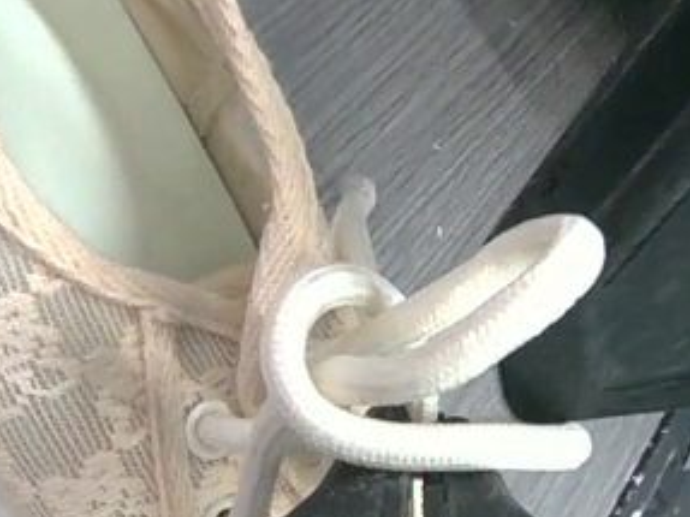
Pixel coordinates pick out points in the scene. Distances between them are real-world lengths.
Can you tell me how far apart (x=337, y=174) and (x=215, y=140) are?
0.09m

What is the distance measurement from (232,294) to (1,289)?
3.5 centimetres

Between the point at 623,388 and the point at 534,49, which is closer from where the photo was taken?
the point at 623,388

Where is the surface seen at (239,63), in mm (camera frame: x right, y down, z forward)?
(-14, -27, 149)

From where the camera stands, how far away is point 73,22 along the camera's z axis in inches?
5.99

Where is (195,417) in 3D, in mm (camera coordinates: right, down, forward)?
(-21, 23, 148)

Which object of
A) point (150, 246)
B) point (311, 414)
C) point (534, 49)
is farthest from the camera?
point (534, 49)

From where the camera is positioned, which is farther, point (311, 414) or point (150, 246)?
point (150, 246)

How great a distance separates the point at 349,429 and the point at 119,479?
0.05 m

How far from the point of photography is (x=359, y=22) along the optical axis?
0.28m

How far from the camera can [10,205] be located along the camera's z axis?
0.13 meters

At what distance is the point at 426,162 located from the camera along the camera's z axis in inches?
11.16

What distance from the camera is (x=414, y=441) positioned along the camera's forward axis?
0.11 m

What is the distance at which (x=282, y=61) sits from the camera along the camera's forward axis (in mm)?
256

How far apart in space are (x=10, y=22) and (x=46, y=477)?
0.06 m

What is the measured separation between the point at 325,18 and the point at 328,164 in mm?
38

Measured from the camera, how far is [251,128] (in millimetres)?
162

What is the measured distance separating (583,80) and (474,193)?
0.231ft

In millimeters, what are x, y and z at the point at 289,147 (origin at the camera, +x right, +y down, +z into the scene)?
(-8, -16, 154)

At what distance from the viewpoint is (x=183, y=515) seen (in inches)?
5.95

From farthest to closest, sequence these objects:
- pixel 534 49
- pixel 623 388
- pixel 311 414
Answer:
pixel 534 49 > pixel 623 388 > pixel 311 414

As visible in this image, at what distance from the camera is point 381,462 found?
0.353 ft
